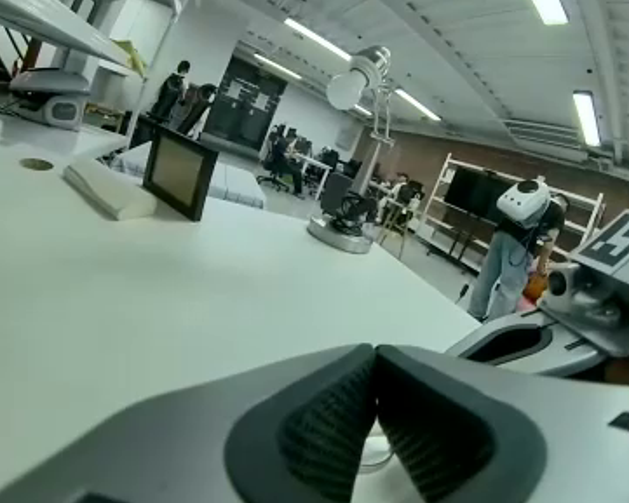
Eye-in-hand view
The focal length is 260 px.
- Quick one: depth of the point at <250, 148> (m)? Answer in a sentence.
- The point at <250, 148> lies at roughly 4.908m from the camera.
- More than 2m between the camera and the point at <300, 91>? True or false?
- true
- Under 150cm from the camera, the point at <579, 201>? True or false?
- false
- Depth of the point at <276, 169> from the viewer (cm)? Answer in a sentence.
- The estimated depth of the point at <276, 169> from the camera is 459.8cm.
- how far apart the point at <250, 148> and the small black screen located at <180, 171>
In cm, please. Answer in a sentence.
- The actual distance between the point at <250, 148> and the small black screen located at <180, 171> is close to 499.3cm.
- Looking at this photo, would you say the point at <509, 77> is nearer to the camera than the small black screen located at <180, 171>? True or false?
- false
